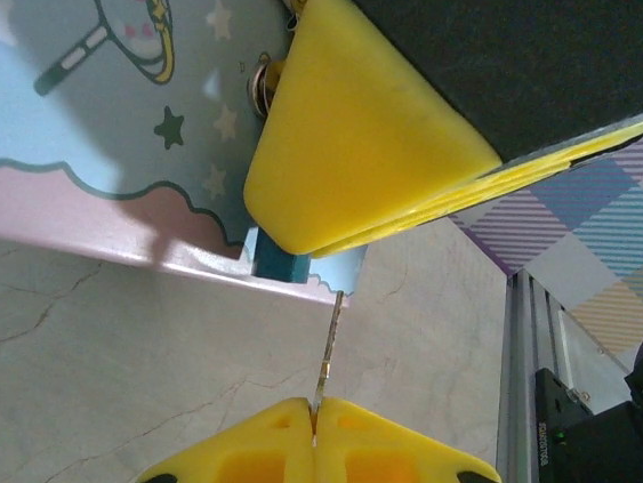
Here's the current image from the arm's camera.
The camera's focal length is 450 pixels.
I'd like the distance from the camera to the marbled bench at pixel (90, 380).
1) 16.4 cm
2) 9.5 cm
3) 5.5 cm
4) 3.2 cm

1

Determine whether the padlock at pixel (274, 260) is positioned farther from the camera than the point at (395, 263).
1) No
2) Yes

1

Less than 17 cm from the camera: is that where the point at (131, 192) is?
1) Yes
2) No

1

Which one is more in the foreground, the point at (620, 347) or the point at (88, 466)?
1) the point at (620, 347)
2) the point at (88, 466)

2

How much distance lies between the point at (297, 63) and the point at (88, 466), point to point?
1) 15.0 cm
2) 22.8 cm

1

